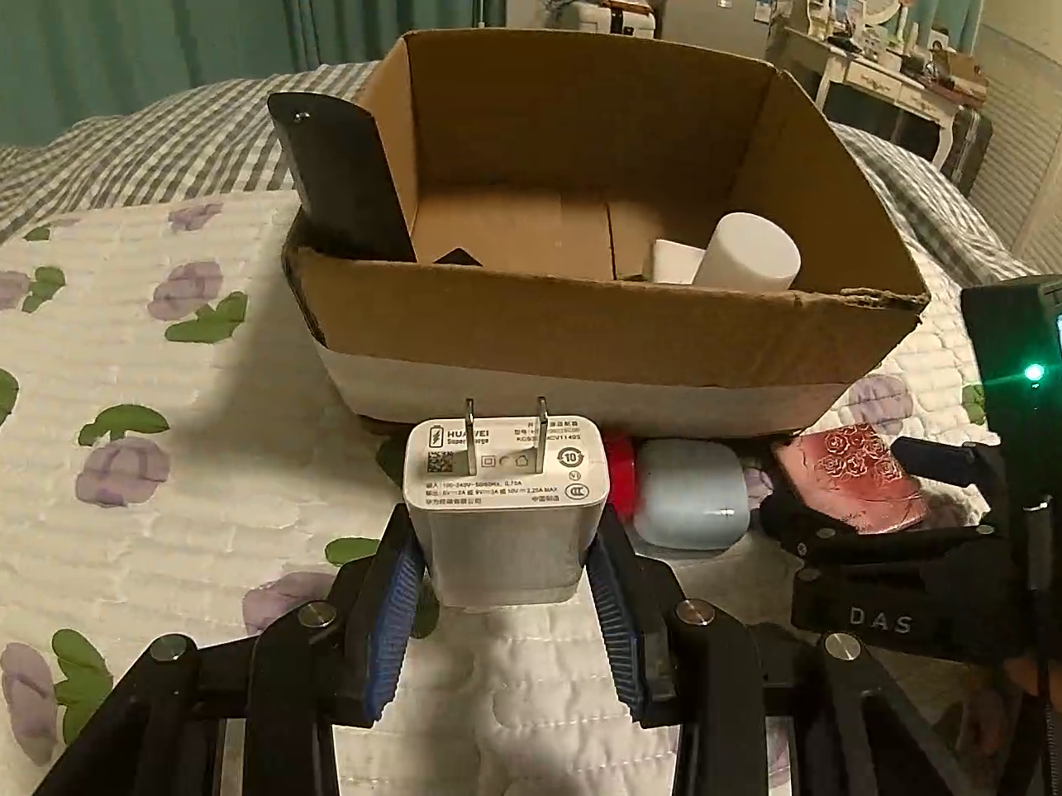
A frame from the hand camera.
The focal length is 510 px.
Query: With two side-by-side cameras at this spot, which would have the smaller pixel offset between views: the white cylinder at pixel [750, 250] or the white charger plug?
Result: The white cylinder
Query: Compared with the right side of the image, does the left side show more or less of the black remote?
Result: More
Query: Suppose you tipped the photo onto its side so its top edge faced right. Which of the white charger plug or the black remote would sit nearer the right edge?
Result: The black remote
Query: If this photo were rotated a quarter turn anticlockwise, which part would the white cylinder at pixel [750, 250] end up in, bottom or top?
Result: Top
Query: If something is placed just right of the white charger plug in the picture, is it on the side of the white charger plug that faces the black remote?
Result: No
Query: After exchanging the two side halves of this picture, would the left half contain the white cylinder at pixel [750, 250]?
Result: Yes
